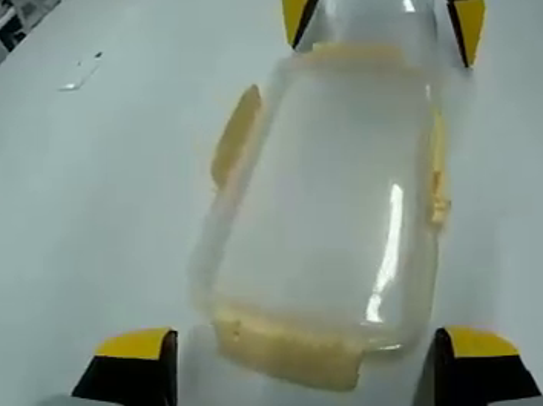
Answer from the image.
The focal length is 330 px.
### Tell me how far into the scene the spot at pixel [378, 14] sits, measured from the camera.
23.1 cm.

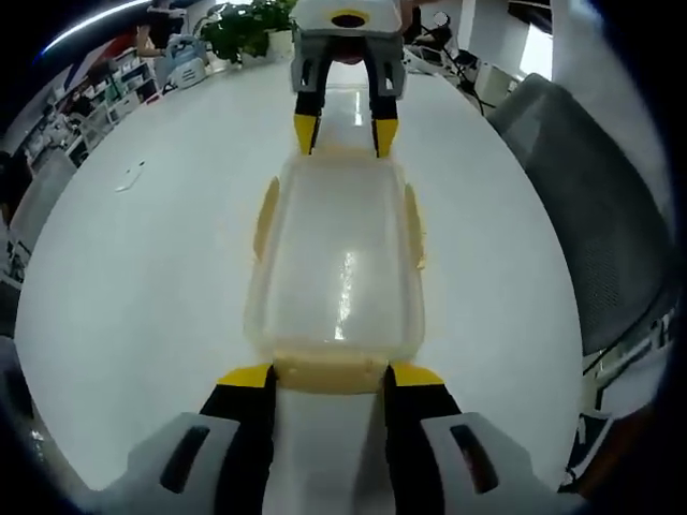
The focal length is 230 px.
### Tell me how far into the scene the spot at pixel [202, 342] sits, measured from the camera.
12.4 cm.

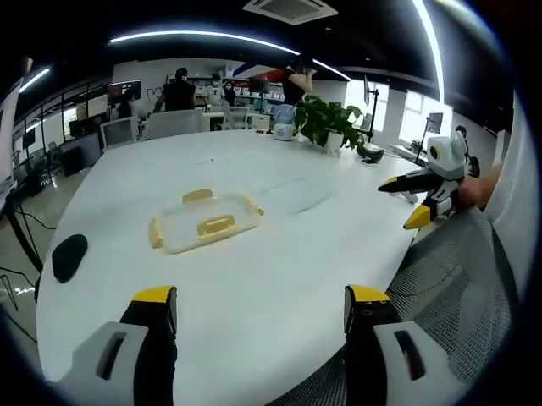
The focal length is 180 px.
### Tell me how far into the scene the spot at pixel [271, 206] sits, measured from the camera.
36.6 cm.

